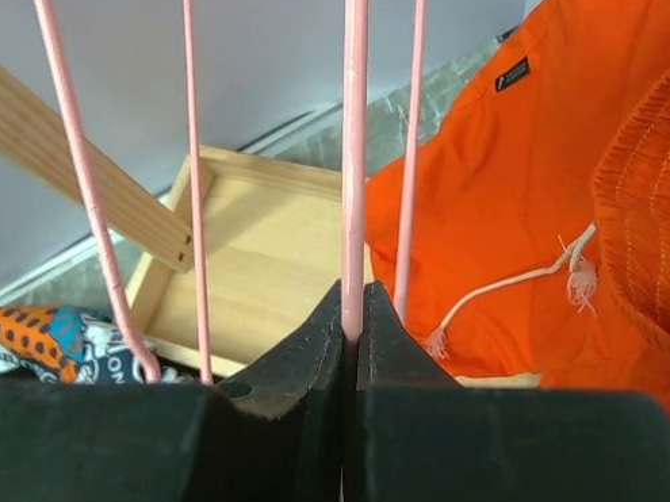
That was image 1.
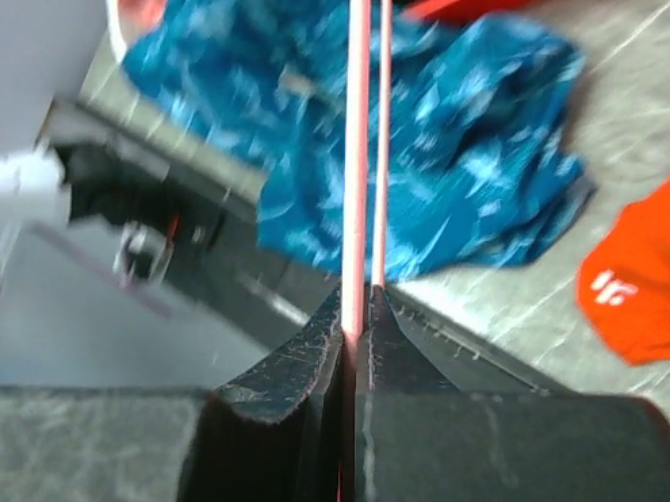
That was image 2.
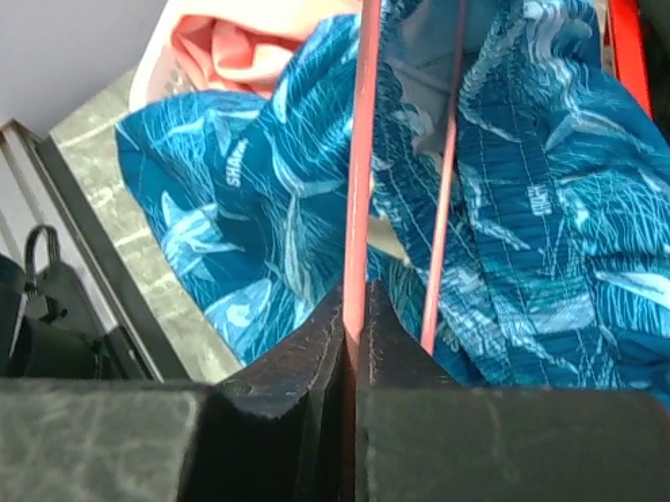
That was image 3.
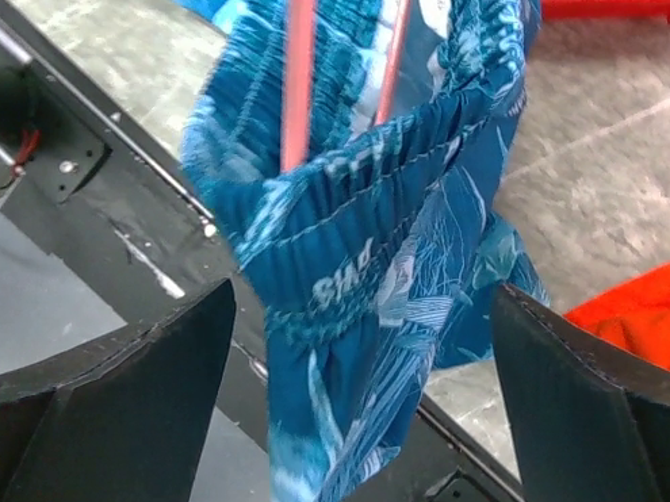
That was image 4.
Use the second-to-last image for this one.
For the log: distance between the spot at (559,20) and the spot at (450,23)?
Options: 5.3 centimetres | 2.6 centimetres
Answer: 5.3 centimetres
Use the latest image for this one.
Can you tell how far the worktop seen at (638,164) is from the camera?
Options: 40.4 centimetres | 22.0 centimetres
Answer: 40.4 centimetres
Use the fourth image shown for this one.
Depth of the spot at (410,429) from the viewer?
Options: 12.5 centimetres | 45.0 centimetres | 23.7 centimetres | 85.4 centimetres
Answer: 45.0 centimetres
